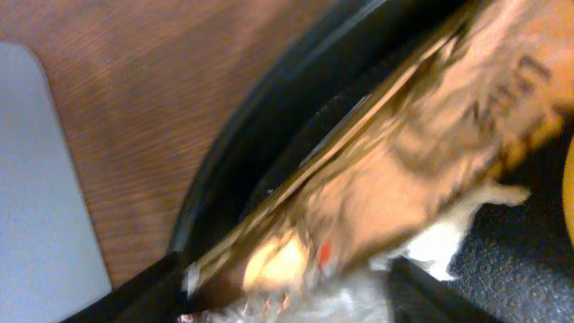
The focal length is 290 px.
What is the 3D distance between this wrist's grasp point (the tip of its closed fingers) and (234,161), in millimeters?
40

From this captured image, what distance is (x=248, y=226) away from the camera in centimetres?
9.1

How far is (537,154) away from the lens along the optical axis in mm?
83

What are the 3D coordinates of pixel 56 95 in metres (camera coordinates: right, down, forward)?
(-0.135, -0.038, 0.171)

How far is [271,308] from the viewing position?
7.7cm

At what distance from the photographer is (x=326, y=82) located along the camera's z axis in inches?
3.63

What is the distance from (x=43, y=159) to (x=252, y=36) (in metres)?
0.134

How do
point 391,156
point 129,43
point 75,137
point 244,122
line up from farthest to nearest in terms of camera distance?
point 75,137 → point 129,43 → point 244,122 → point 391,156

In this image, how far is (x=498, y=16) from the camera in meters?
0.068

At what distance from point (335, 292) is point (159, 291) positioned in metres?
0.046

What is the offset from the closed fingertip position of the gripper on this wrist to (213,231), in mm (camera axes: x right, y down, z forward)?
(-29, -6, 23)

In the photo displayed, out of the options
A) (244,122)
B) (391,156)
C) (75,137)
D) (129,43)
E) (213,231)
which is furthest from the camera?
(75,137)

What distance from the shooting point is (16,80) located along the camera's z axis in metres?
0.157

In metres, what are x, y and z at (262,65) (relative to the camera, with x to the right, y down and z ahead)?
(-0.009, -0.038, 0.117)

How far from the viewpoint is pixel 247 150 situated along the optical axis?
103 millimetres

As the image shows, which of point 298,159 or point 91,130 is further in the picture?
point 91,130

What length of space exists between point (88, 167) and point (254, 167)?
116 millimetres

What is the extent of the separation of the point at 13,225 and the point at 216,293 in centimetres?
12.6

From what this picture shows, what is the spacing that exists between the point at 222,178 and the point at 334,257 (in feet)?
0.171

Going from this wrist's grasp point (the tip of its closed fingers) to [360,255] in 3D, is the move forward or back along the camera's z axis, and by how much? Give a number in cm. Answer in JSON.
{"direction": "back", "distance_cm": 2.5}

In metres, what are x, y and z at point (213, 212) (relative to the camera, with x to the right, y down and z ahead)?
(-0.027, 0.020, 0.113)

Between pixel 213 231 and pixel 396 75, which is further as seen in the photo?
pixel 213 231

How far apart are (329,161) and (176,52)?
0.309ft

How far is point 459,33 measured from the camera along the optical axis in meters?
0.073

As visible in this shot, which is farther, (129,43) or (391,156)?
(129,43)

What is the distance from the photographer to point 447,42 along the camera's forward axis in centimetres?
7.4

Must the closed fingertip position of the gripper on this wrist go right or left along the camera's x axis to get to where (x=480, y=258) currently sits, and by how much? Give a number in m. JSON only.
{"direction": "right", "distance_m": 0.063}
